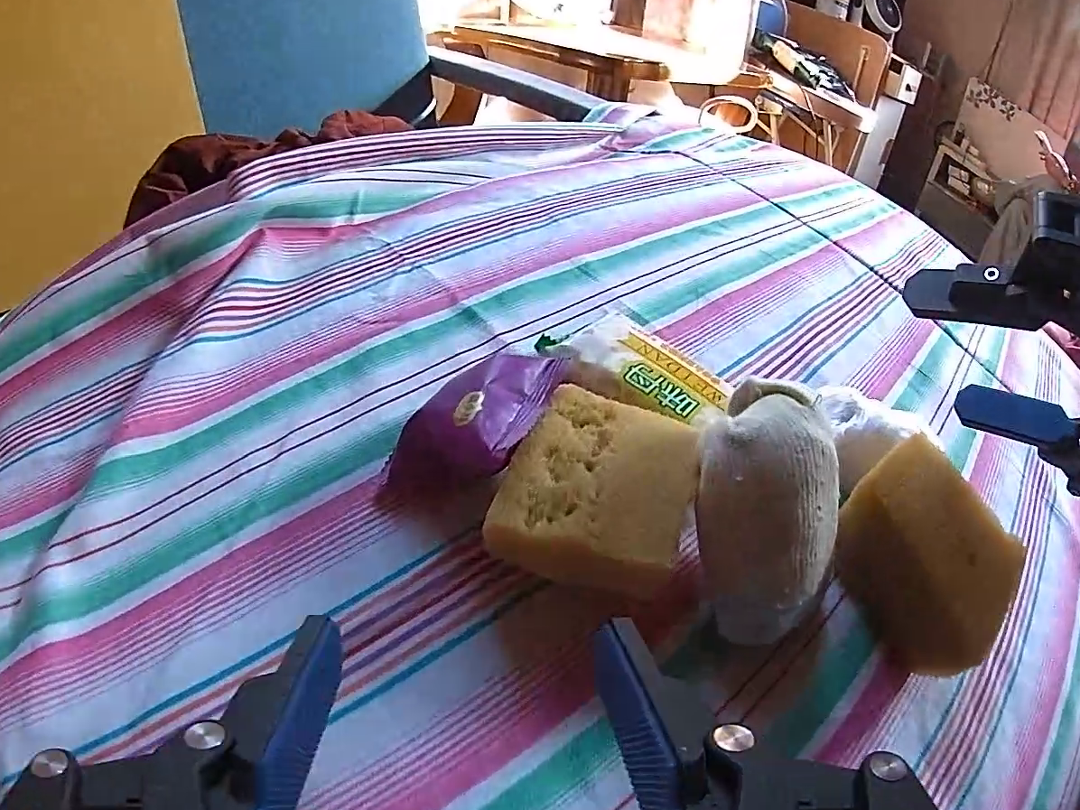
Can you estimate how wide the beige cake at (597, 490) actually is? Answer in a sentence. The real-world width of the beige cake at (597, 490) is close to 0.057 metres.
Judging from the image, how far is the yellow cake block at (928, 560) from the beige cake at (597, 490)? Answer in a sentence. A string stretched from the yellow cake block at (928, 560) to the beige cake at (597, 490) would measure 0.118 metres.
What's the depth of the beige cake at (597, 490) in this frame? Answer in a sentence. Looking through the camera, the beige cake at (597, 490) is about 0.166 metres away.
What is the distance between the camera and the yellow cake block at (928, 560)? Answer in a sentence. The yellow cake block at (928, 560) sits 0.133 metres from the camera.
